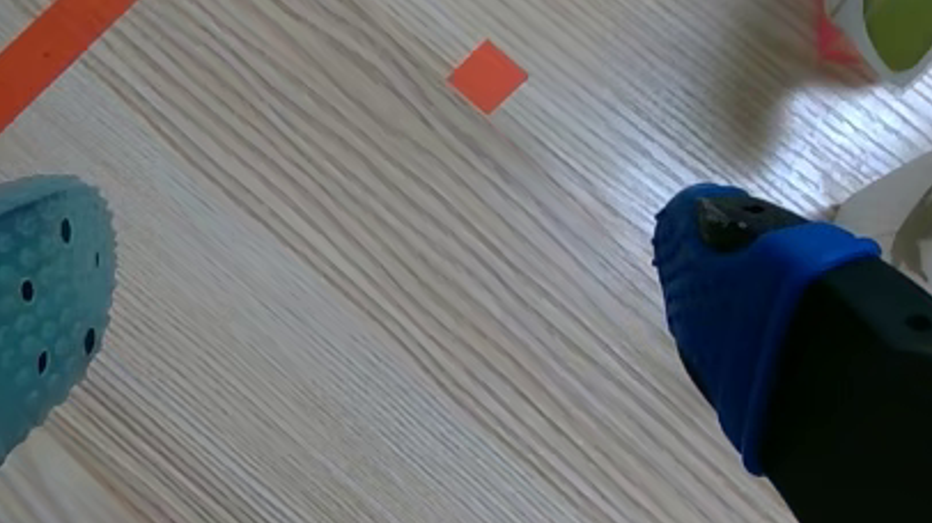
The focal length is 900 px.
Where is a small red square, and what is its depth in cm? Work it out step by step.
Pixel: (487, 76)
Edge pixels: (467, 58), (506, 97)
Size in pixels = sqrt((506 - 467)**2 + (97 - 58)**2) = 55 px
True size ~ 1.9 cm
Depth = focal length * true size / size in pixels = 900 * 1.9 / 55 = 31.1 cm
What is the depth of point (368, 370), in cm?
28.6
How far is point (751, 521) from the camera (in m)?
0.285
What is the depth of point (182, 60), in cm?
30.3
